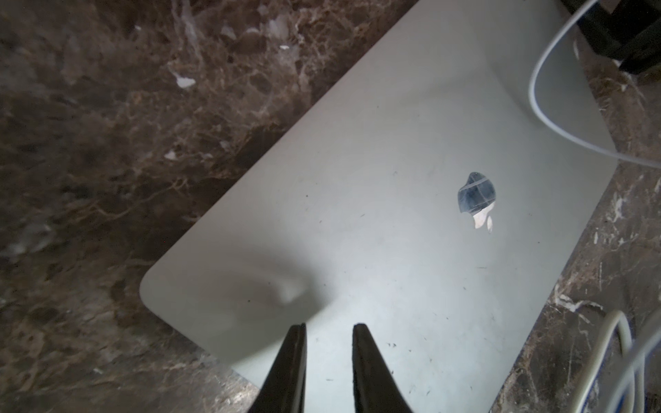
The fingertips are 1.2 inches off the counter.
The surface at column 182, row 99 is 0.0 inches above the counter.
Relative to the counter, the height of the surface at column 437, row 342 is 0.6 inches.
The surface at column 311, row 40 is 0.0 inches above the counter.
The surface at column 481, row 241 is 0.6 inches above the counter.
